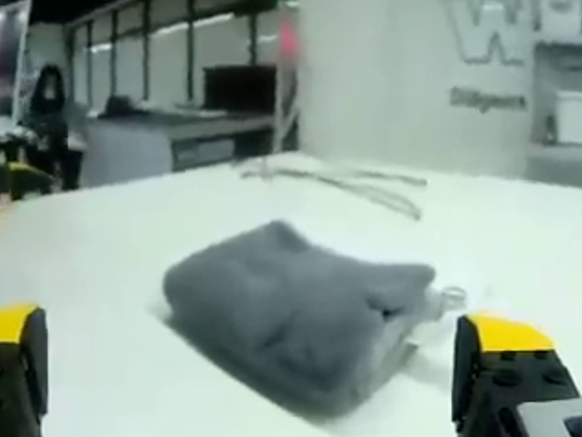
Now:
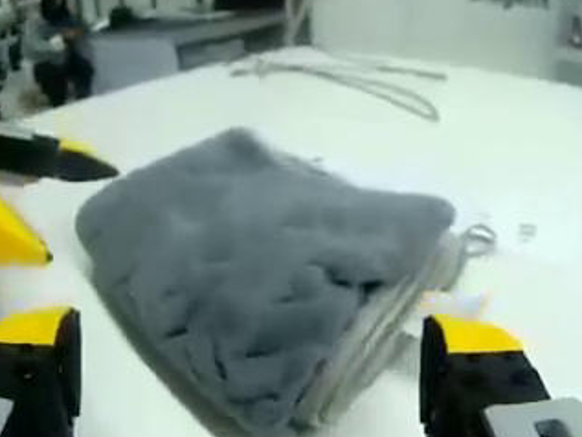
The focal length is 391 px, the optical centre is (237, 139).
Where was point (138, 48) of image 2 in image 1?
[136, 141]
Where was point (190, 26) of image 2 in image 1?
[183, 122]
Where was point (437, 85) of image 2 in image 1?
[419, 189]
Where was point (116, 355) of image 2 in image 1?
[206, 377]
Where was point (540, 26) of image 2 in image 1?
[516, 127]
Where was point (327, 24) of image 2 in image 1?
[315, 131]
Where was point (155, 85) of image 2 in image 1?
[168, 180]
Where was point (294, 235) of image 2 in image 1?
[339, 287]
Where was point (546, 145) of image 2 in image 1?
[509, 234]
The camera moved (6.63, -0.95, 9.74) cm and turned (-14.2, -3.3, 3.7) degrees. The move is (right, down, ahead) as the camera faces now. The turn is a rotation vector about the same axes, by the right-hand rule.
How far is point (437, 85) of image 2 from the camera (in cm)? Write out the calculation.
In image 1: (419, 189)
Lens distortion: too large to triangulate
Estimated depth ≈ 60.6 cm
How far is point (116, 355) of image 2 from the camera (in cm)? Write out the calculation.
In image 1: (206, 377)
Lens distortion: too large to triangulate
Estimated depth ≈ 17.9 cm
